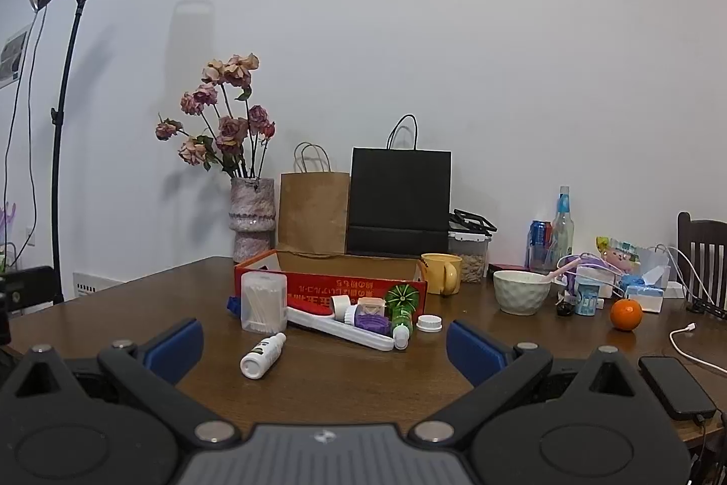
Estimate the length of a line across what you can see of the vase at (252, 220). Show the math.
Actual span ≈ 12.6 cm
Edges: (230, 220), (275, 220)
Span in the image = 275 - 230 = 45 px
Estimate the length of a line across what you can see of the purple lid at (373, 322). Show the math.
Actual span ≈ 5.4 cm
Edges: (355, 317), (390, 327)
Span in the image = √((390 - 355)² + (327 - 317)²) = 36 px
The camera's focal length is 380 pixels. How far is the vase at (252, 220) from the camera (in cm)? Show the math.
Depth = focal length × actual span / span in the image = 380 × 12.6 / 45 = 106.4 cm
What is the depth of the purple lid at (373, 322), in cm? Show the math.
Depth = focal length × actual span / span in the image = 380 × 5.4 / 36 = 57.0 cm
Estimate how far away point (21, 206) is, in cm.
144.3
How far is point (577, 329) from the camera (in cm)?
53.2
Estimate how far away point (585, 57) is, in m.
0.838
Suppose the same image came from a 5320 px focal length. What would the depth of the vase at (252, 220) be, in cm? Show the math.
Depth = focal length × actual span / span in the image = 5320 × 12.6 / 45 = 1489.6 cm
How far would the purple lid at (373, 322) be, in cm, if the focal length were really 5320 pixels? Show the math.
Depth = focal length × actual span / span in the image = 5320 × 5.4 / 36 = 798.0 cm
